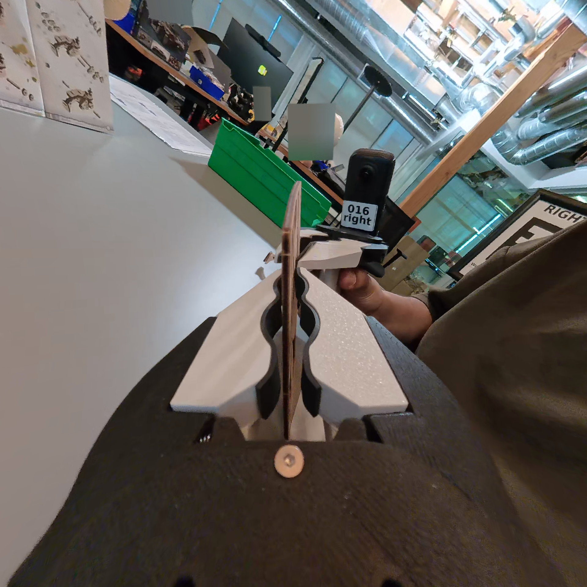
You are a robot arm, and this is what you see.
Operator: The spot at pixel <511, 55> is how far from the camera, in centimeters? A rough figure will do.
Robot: Around 224 cm.
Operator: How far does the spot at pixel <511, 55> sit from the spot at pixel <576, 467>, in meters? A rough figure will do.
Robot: Around 3.56 m.
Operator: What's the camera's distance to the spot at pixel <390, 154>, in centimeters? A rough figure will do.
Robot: Around 24 cm.
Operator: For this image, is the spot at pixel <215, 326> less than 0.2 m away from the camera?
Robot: Yes.
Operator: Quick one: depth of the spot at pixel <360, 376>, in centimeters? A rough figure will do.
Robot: Around 7 cm.
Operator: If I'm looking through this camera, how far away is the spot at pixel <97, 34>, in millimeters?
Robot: Around 320 mm.
